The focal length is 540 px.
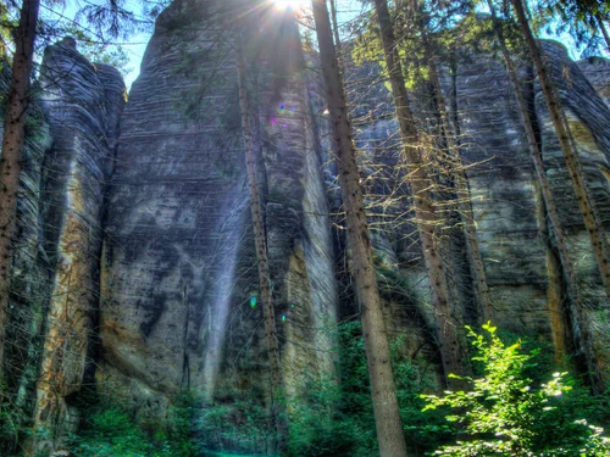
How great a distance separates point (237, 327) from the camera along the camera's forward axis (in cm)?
1365

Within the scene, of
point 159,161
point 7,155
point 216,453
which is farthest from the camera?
point 159,161

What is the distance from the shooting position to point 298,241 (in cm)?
1477

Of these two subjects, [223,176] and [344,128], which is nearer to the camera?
[344,128]

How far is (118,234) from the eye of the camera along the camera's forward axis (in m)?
16.3

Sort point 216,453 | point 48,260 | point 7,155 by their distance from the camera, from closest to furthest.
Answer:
1. point 7,155
2. point 216,453
3. point 48,260

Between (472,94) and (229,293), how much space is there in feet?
47.2

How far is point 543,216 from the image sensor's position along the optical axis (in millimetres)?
18942

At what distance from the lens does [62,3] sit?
9.68 metres

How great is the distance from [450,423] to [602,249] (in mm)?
5214

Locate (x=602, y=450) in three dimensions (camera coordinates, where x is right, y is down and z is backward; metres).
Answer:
(3.32, 2.49, -6.03)

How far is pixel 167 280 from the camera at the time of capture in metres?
15.3

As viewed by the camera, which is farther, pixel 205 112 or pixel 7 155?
pixel 205 112

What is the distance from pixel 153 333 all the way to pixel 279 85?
817cm

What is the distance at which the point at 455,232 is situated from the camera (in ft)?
66.6

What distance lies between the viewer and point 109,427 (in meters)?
13.0

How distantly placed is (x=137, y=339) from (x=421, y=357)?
8.62 meters

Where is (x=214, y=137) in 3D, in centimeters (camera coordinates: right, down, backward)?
(-295, -297, -1746)

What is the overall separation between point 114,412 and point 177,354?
206cm

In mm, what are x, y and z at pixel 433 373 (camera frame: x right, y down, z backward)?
(3962, 4471, -16572)

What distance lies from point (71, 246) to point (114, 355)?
3243 mm

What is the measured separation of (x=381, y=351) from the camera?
7.73 m

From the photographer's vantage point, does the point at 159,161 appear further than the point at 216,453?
Yes
